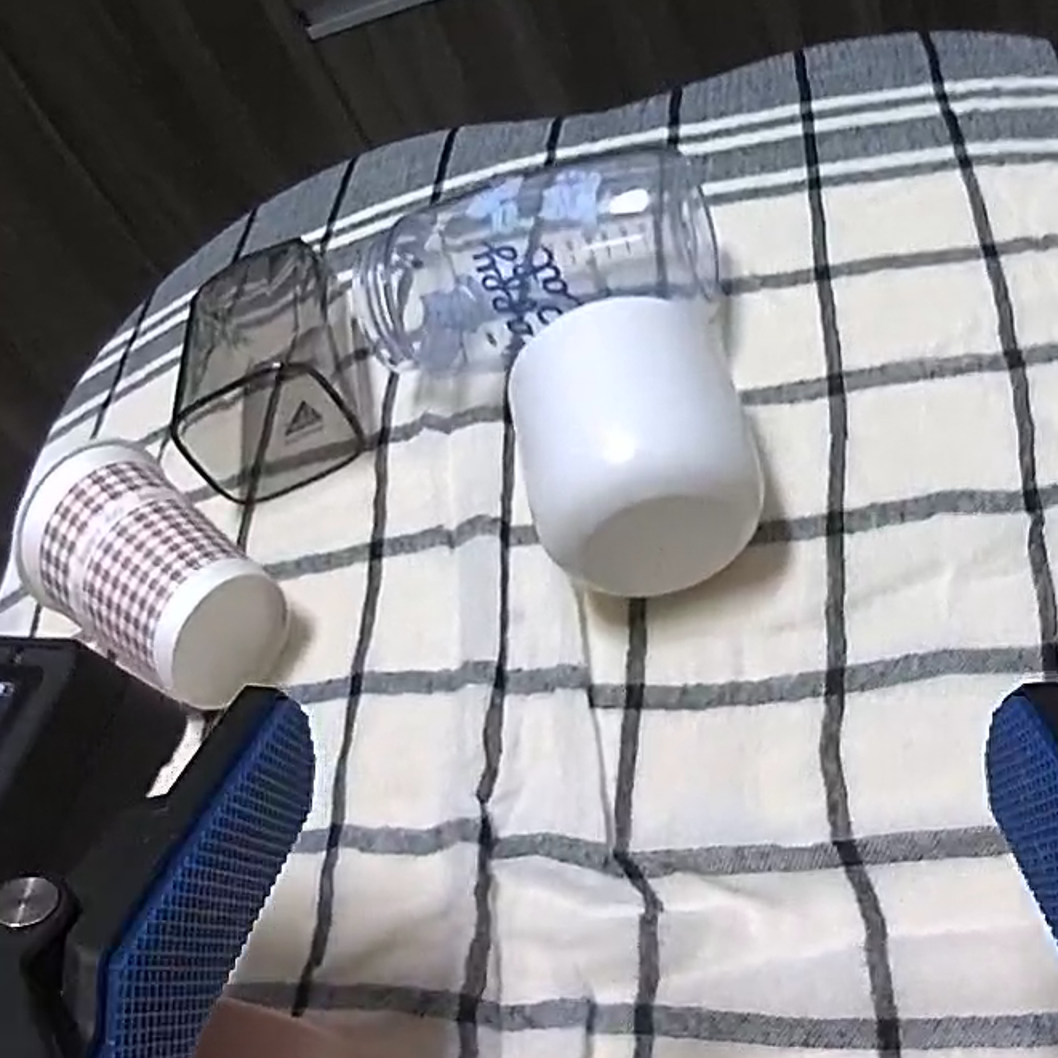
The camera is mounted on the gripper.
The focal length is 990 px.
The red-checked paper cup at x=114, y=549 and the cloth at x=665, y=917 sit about 20.8 centimeters from each other.
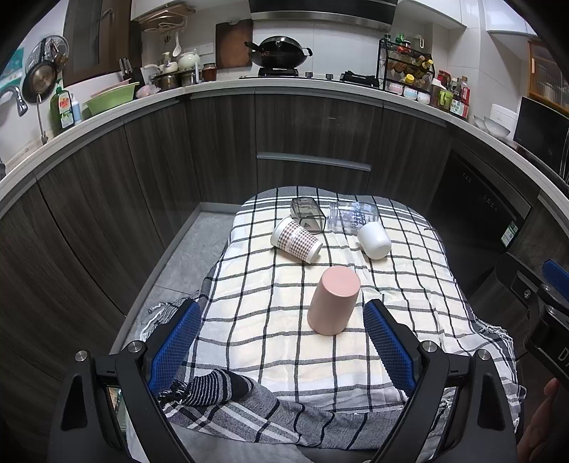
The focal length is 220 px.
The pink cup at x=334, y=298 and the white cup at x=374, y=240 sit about 22.2 centimeters from each other.
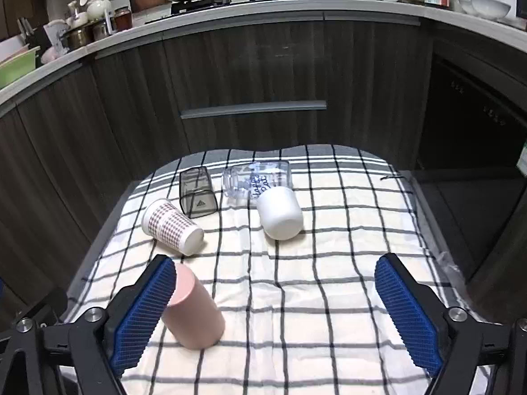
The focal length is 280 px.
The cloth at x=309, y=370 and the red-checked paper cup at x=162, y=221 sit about 30.7 centimeters from each other.
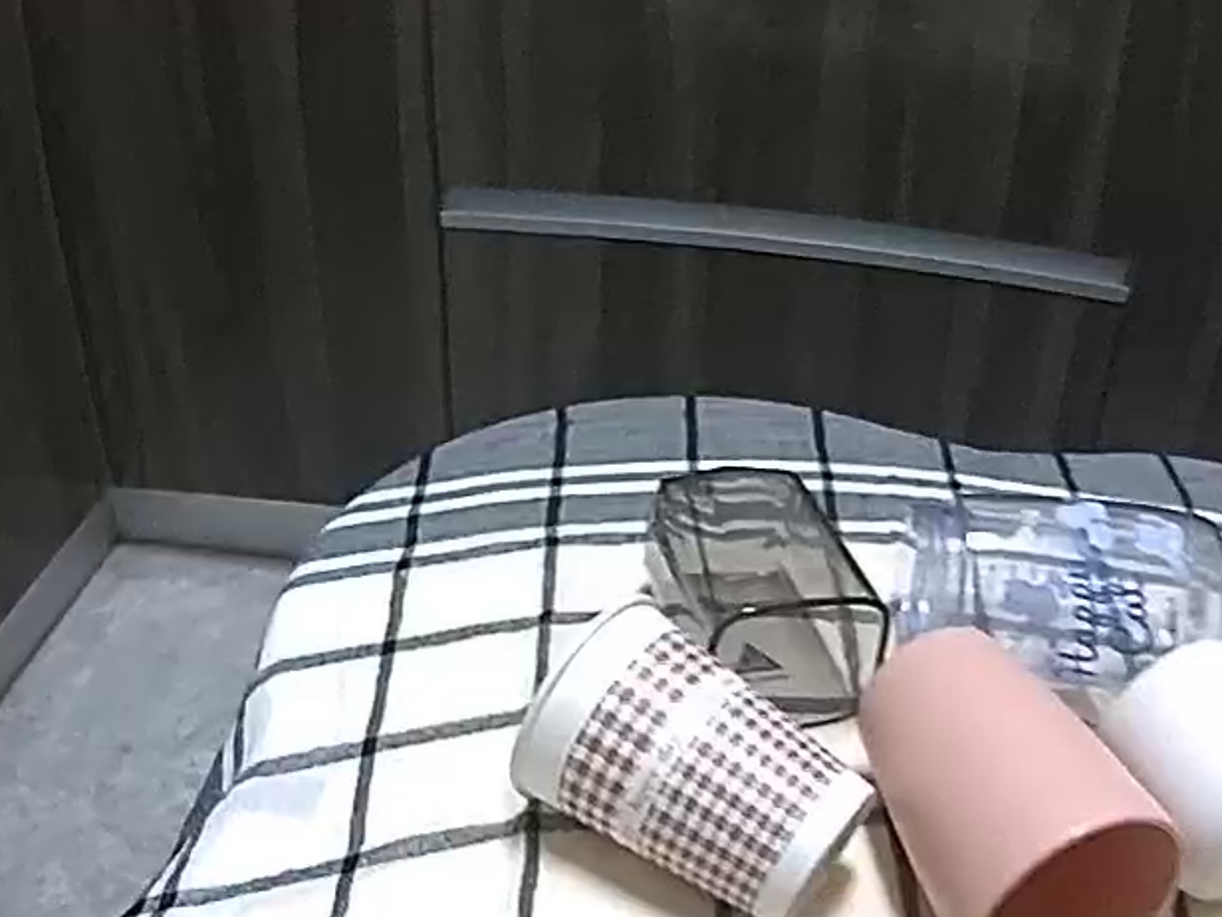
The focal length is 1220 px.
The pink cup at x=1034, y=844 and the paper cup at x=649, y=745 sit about 11.2 centimeters from each other.
